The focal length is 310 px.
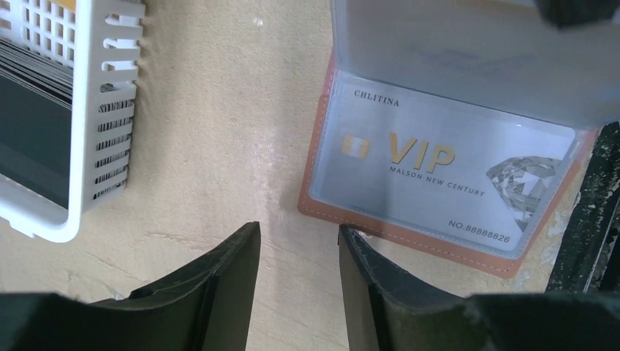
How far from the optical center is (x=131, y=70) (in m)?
0.150

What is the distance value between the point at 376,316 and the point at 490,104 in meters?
0.092

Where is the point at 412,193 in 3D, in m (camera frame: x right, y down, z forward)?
(0.041, 0.006, 0.132)

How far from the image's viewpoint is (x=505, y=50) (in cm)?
10.7

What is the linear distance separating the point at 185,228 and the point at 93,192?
51mm

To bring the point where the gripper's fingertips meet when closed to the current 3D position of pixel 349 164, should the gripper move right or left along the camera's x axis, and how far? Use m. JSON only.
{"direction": "right", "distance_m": 0.023}

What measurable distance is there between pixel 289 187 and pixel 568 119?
4.58 inches

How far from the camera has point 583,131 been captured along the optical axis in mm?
111

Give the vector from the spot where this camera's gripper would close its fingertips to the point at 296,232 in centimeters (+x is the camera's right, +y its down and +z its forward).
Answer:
(-0.2, 0.5, 1.8)

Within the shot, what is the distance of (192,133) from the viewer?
16.2 cm

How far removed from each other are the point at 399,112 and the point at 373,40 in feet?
0.095

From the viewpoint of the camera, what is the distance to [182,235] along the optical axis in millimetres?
187

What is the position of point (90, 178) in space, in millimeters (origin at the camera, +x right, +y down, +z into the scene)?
(-105, 0, 146)

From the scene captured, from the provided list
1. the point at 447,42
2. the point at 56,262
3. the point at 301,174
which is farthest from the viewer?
the point at 56,262

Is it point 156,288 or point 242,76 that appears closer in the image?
point 156,288

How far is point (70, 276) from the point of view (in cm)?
22.7

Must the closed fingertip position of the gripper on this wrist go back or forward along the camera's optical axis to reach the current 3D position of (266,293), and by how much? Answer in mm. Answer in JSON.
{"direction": "forward", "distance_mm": 36}

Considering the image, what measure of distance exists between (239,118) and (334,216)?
6.6 centimetres

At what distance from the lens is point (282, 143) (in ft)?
0.497

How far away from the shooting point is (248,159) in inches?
6.25

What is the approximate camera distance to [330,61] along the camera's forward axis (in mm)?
133

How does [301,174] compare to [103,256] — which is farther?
[103,256]

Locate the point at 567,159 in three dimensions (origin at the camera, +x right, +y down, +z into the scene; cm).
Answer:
(9.2, -0.7, 11.3)

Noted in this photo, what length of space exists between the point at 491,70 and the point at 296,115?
8.0 centimetres

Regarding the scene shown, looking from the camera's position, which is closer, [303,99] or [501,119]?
[501,119]

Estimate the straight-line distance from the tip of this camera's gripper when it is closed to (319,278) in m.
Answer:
0.040

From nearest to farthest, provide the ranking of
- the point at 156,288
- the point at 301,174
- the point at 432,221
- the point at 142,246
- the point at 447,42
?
the point at 156,288, the point at 447,42, the point at 432,221, the point at 301,174, the point at 142,246
